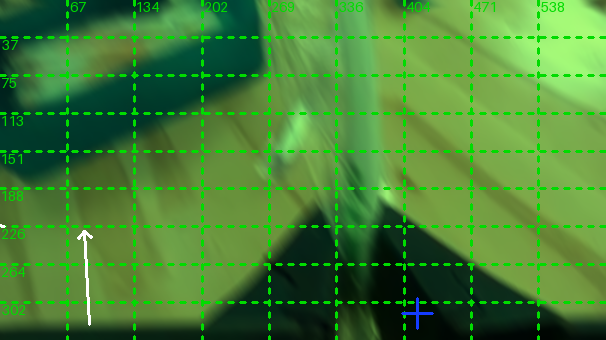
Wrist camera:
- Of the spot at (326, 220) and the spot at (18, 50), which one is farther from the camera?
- the spot at (18, 50)
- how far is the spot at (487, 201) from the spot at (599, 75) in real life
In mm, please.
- approx. 153 mm
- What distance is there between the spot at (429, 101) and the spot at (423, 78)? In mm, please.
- approx. 29 mm
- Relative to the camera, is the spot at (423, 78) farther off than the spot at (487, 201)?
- yep
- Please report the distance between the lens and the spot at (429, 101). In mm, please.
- approx. 381 mm
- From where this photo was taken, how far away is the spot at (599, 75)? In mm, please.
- approx. 364 mm
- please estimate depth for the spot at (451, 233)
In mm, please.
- approx. 307 mm
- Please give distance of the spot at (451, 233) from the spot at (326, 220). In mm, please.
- approx. 233 mm
